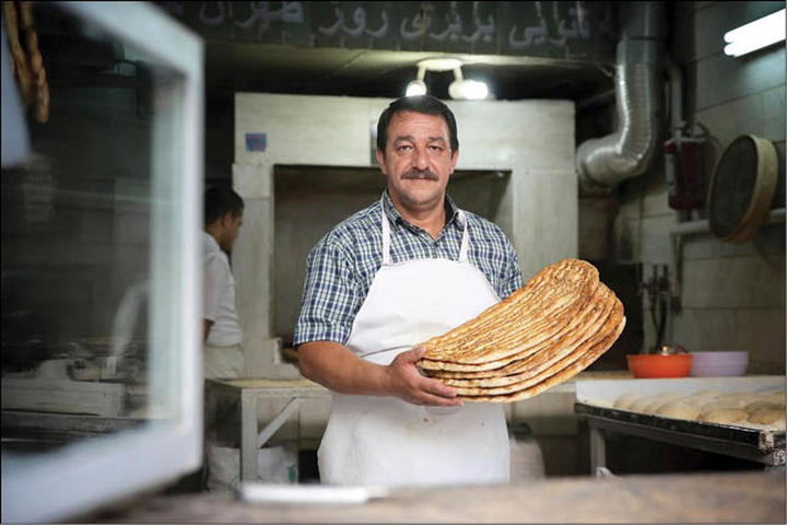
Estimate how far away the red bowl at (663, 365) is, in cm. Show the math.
Edge pixels: (627, 366), (692, 365)
Real size ≈ 26.5 cm
Size in pixels = √((692 − 627)² + (366 − 365)²) = 65 px
Focal length ≈ 1000 px
Depth = focal length × real size / size in pixels = 1000 × 26.5 / 65 = 407.7 cm
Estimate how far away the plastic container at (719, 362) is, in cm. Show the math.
Edge pixels: (691, 364), (749, 363)
Real size ≈ 24.1 cm
Size in pixels = √((749 − 691)² + (364 − 363)²) = 58 px
Depth = focal length × real size / size in pixels = 1000 × 24.1 / 58 = 415.5 cm
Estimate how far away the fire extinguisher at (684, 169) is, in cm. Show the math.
Edge pixels: (684, 136), (686, 211)
Real size ≈ 37.8 cm
Size in pixels = √((686 − 684)² + (211 − 136)²) = 75 px
Depth = focal length × real size / size in pixels = 1000 × 37.8 / 75 = 504.0 cm
